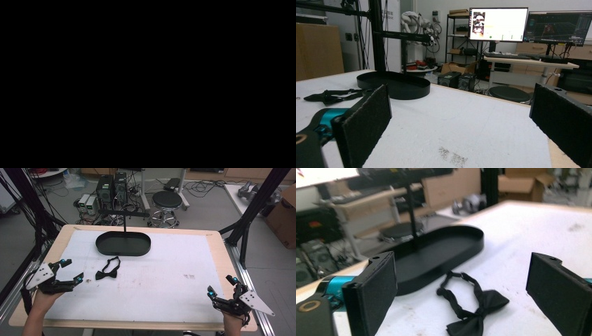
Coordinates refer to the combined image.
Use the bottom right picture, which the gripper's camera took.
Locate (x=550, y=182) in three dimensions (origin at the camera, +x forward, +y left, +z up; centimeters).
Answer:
(188.9, -115.4, 74.8)

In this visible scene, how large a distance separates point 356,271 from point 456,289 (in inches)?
10.14

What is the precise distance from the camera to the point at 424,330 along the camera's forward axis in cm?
24.5

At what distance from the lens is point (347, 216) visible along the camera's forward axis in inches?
91.52

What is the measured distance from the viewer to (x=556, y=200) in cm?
282.7

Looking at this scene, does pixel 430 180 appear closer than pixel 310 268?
No

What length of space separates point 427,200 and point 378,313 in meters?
3.08

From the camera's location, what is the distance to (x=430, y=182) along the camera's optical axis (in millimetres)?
2933

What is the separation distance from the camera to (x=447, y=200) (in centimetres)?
326.8

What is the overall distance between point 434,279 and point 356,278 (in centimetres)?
27.0

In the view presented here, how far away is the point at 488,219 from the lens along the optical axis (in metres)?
0.61

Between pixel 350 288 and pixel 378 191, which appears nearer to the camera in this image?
pixel 350 288

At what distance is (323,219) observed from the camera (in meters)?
2.33

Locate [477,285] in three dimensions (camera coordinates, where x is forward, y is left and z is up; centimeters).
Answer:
(30.0, -5.8, -5.7)

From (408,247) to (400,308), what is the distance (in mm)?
195

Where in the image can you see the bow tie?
(471, 311)

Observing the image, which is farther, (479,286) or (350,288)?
(479,286)

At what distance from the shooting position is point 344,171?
1.52 m
